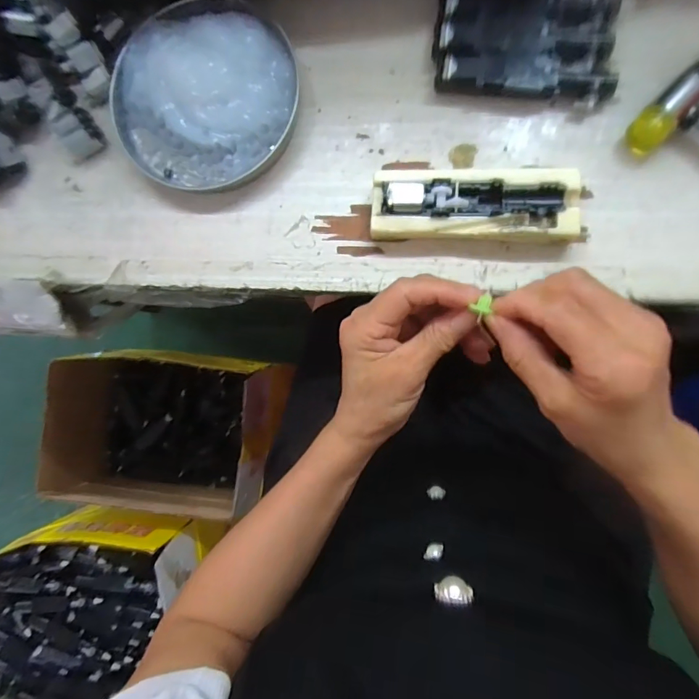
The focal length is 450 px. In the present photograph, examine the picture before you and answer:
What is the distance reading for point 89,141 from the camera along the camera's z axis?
353 millimetres

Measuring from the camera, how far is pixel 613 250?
1.030 ft

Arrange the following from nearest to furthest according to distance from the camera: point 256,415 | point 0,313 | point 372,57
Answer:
1. point 372,57
2. point 0,313
3. point 256,415

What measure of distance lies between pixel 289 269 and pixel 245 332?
2.406 ft

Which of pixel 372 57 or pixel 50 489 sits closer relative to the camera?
pixel 372 57

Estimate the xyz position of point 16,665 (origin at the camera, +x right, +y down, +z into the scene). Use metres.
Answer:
(-0.496, 0.471, 0.657)

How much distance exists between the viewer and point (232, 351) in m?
1.05

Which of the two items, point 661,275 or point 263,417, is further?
point 263,417

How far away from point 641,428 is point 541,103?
0.24 meters

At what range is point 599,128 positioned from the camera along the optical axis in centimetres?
31.9

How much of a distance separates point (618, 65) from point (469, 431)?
298 millimetres

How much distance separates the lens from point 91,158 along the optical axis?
0.36 metres

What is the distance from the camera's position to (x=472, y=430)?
15.63 inches

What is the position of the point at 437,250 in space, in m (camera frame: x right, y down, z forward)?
(0.064, -0.073, 0.327)

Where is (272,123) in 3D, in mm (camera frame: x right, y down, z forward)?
(-59, -171, 337)

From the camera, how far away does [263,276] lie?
1.116ft

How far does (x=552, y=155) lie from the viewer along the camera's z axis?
32.1 centimetres

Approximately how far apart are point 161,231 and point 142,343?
801 mm

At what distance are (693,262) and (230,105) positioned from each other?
0.35 metres

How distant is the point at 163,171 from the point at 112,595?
0.59 m

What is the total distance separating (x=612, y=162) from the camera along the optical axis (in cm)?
31.5

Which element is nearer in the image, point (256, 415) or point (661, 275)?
point (661, 275)

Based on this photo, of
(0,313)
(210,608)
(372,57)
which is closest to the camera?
(210,608)
